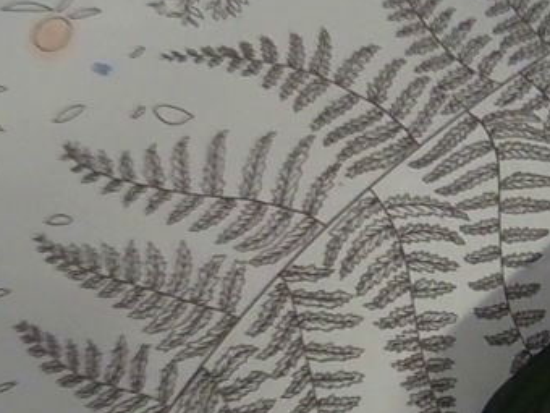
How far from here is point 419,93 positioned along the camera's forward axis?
143mm

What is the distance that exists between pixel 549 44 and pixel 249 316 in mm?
81

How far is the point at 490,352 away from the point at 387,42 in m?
0.064

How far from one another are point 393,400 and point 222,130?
62mm

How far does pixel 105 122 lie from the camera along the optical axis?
14.6cm

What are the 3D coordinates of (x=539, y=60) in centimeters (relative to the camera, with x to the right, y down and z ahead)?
(5.3, -2.9, 14.3)

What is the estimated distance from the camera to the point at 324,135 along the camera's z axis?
0.142 m

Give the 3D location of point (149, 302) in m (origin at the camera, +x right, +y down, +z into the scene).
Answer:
(-0.025, 0.019, 0.137)

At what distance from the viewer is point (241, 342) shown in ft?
0.441

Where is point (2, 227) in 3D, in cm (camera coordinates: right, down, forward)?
(-5.7, 0.4, 14.2)

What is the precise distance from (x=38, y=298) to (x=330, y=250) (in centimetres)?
5.9

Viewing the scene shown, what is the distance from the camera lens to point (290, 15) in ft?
0.486

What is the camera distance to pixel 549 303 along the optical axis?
0.133 meters

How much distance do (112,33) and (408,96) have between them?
6.4cm

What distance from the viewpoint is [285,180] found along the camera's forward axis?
141mm

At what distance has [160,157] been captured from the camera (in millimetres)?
143

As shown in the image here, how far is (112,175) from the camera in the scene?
0.143 meters

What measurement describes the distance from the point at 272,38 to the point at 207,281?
0.052m
